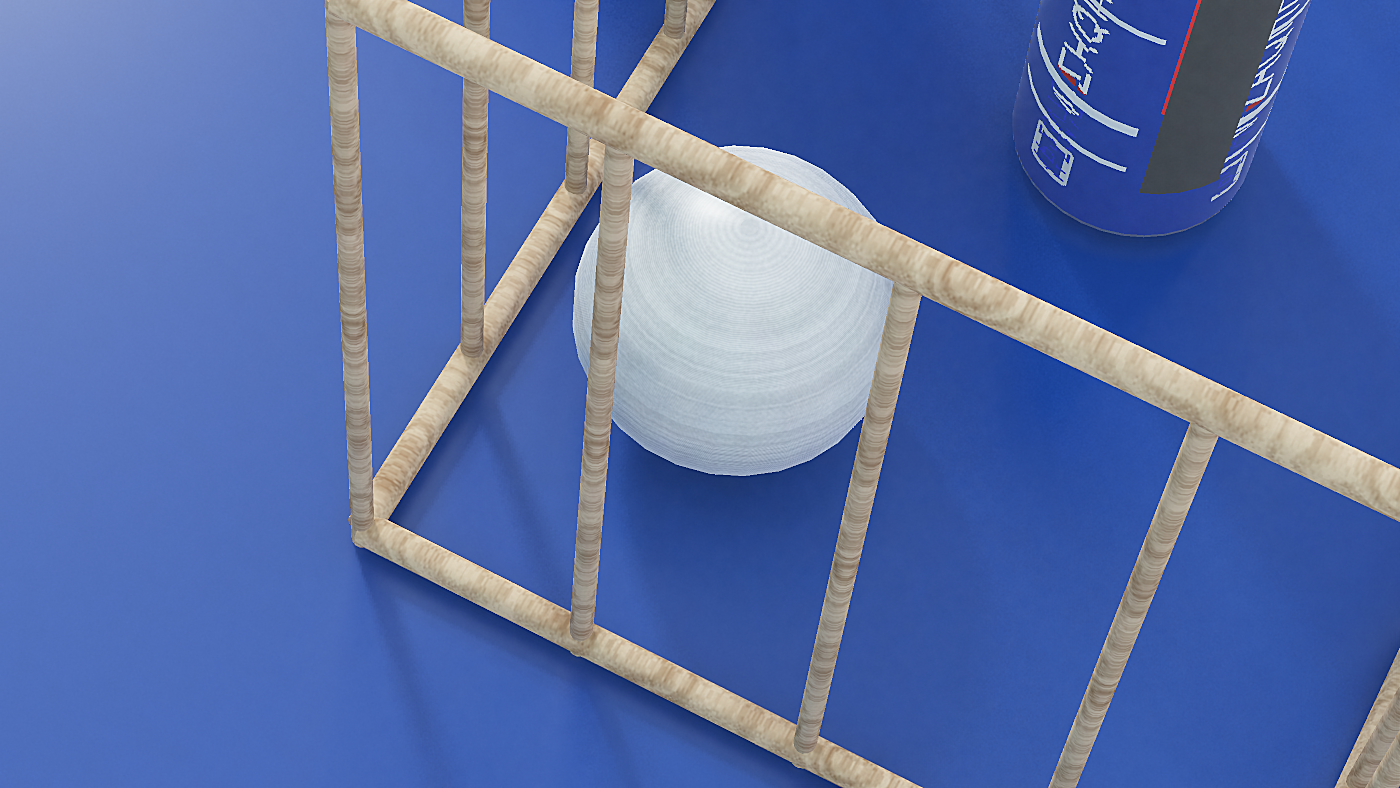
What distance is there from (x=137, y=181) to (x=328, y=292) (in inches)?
1.95

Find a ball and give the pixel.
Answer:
(736, 327)

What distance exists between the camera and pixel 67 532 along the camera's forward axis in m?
0.740

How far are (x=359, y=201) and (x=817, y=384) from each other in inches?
4.81

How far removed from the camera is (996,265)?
2.572 ft

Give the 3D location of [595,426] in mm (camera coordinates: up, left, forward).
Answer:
(-6, 19, 646)

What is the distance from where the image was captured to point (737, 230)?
0.706 meters

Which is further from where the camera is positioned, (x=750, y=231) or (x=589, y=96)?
(x=750, y=231)

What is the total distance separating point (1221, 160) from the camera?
764mm

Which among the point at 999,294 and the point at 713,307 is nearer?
the point at 999,294

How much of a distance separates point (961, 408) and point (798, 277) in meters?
0.076

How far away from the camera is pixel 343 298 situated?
2.144 feet

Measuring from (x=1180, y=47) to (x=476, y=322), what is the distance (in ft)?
0.500

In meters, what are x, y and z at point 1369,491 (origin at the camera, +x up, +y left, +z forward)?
(-0.014, -0.099, 0.539)

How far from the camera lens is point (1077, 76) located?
0.746 m

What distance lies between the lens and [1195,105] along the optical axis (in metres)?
0.739

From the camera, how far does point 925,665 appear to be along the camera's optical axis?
73.8 centimetres

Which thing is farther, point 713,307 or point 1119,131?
point 1119,131
